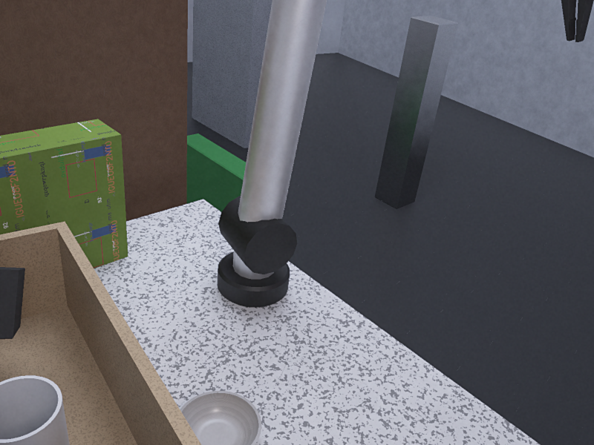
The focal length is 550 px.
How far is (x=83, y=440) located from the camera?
0.540 meters

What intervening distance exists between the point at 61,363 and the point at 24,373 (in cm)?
3.8

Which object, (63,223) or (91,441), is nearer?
(91,441)

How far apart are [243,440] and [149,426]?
4.38 inches

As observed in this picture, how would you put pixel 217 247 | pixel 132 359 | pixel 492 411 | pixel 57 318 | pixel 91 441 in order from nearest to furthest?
1. pixel 132 359
2. pixel 91 441
3. pixel 492 411
4. pixel 57 318
5. pixel 217 247

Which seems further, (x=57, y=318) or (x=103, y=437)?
(x=57, y=318)

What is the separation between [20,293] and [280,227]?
0.998ft

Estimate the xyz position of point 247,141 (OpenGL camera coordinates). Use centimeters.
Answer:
(-25.0, 41.1, -277.3)

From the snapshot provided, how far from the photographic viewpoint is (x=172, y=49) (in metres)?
0.903

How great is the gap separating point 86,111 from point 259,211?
35.7 centimetres

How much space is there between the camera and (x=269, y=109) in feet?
2.086

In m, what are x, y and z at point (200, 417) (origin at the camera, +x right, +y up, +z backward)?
(-0.101, -0.204, -0.573)

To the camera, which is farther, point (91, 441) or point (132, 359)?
point (91, 441)

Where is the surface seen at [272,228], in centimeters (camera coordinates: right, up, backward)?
(-3.2, -0.7, -69.4)

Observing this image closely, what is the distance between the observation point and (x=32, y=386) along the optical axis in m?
0.487

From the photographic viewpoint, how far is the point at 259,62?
260.1cm

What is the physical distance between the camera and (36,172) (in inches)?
26.06

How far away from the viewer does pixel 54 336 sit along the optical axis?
65.7 cm

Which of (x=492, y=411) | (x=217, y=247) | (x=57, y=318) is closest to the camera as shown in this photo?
(x=492, y=411)

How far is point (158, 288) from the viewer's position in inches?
29.98

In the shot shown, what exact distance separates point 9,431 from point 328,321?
392 millimetres

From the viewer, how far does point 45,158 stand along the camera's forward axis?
66.2 centimetres

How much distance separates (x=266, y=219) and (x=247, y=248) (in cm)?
4.4
